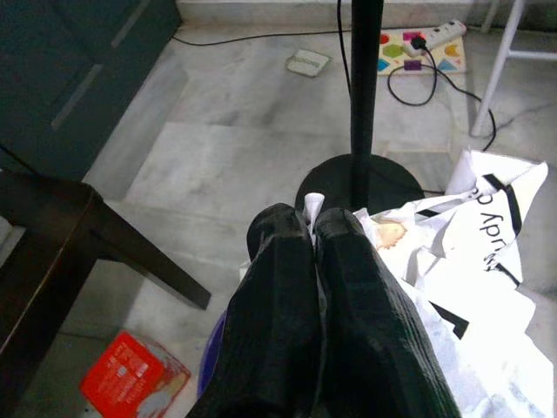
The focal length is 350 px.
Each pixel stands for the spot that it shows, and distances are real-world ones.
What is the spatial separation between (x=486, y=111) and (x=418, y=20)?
1.331 feet

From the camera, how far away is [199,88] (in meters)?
1.071

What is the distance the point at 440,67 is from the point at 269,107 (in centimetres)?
47.5

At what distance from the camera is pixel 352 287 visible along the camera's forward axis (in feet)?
0.203

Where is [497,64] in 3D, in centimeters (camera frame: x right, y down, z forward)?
(47.5, -31.2, 76.3)

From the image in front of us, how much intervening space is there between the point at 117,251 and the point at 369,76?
421mm

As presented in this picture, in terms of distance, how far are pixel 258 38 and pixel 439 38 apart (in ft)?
1.778

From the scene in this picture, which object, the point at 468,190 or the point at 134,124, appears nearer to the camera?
the point at 468,190

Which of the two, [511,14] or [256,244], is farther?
[511,14]

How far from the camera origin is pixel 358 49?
0.464 meters

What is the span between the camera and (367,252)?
6.9 centimetres

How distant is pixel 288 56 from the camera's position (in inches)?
42.45

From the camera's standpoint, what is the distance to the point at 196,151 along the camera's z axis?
3.136 ft

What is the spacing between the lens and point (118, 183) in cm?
94.7

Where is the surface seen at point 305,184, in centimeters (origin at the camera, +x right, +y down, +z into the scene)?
(6.4, -5.6, 83.5)

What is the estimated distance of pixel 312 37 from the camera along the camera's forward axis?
110.1 cm

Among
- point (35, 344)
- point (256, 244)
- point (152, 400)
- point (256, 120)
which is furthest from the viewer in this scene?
point (256, 120)
